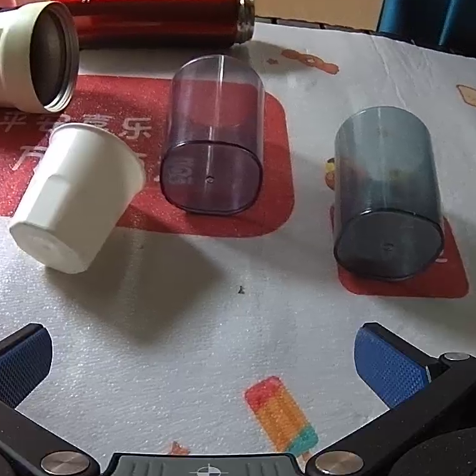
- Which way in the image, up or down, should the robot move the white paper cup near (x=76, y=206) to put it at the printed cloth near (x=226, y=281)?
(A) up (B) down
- B
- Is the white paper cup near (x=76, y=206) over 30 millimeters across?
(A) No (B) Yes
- B
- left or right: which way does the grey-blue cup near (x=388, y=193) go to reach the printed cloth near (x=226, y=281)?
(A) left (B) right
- A
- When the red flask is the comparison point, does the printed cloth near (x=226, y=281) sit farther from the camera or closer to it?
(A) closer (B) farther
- A
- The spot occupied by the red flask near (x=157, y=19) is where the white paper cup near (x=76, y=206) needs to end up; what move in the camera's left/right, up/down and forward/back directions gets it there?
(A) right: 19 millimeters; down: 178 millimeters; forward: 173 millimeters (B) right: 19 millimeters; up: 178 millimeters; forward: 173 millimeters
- B
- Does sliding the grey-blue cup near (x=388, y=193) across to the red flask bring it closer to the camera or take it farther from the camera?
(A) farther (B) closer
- A
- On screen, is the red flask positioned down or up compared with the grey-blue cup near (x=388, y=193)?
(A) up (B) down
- A
